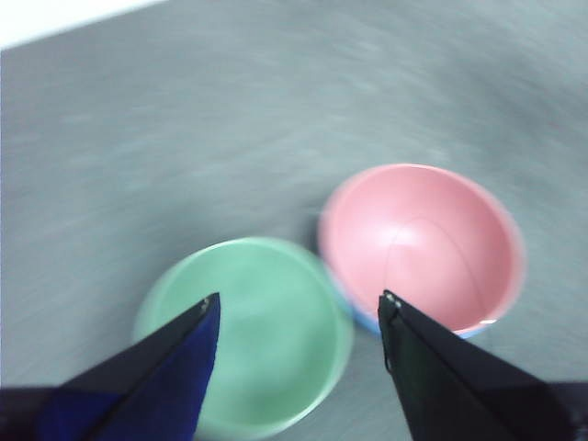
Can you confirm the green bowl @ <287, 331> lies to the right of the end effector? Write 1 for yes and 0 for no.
0
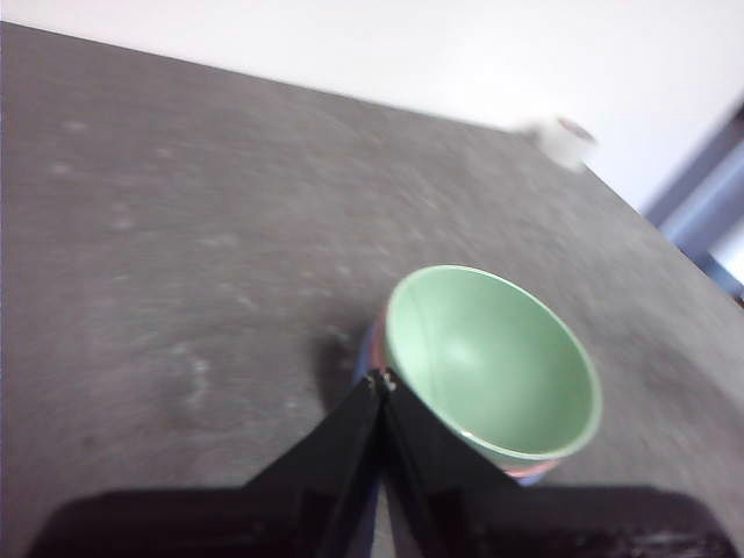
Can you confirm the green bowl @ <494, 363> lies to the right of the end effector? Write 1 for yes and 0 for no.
1
